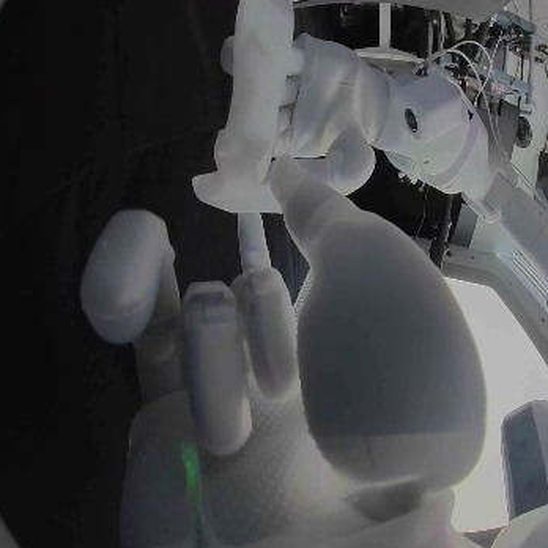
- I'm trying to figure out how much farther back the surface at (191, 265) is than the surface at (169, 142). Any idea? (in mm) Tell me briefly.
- Just about 169 mm.
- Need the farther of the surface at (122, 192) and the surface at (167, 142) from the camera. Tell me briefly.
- The surface at (167, 142), by depth.
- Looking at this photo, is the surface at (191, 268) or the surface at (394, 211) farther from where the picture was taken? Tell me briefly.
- The surface at (394, 211).
